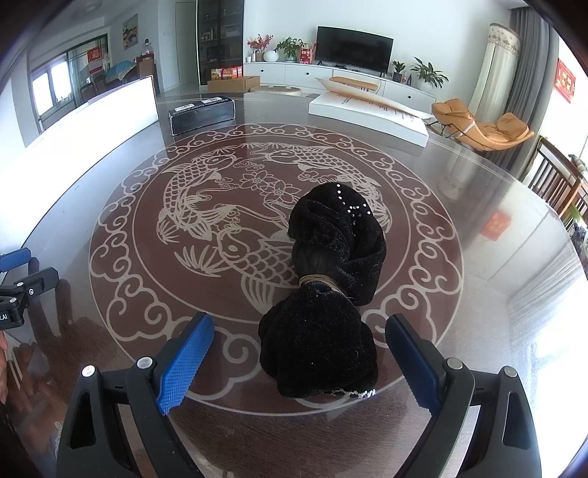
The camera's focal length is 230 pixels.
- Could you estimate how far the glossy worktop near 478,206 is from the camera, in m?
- 0.218 meters.
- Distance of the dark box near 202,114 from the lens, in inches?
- 10.8 inches.
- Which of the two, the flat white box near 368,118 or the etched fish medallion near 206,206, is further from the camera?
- The flat white box.
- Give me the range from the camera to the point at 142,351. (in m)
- 0.101 meters.
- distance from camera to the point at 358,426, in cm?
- 8.8 centimeters.
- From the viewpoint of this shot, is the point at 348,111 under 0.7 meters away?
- Yes.
